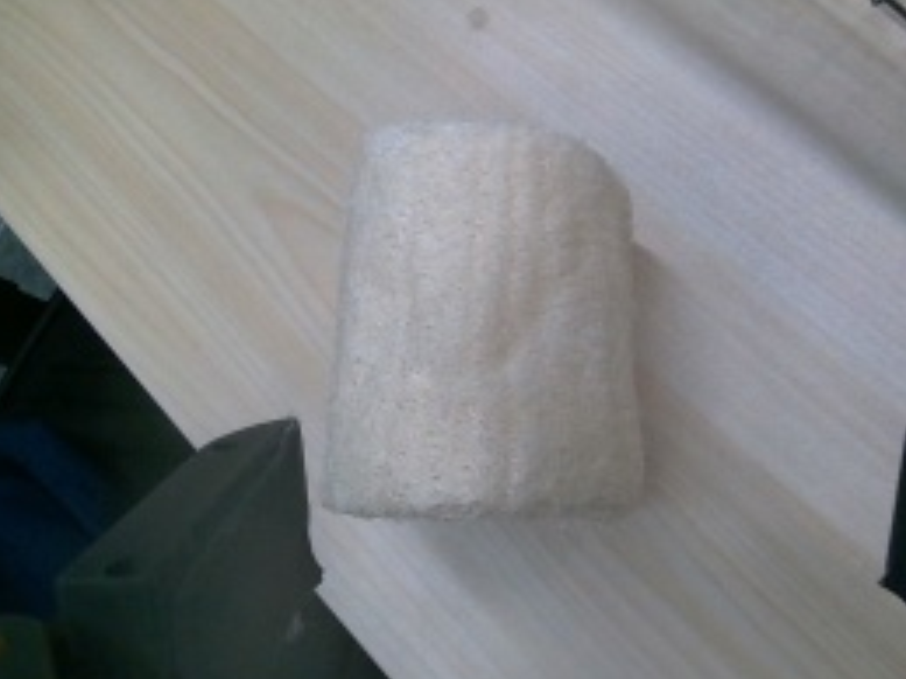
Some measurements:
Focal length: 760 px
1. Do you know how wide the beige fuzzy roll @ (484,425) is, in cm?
5.8
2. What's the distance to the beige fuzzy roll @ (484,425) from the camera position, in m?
0.134
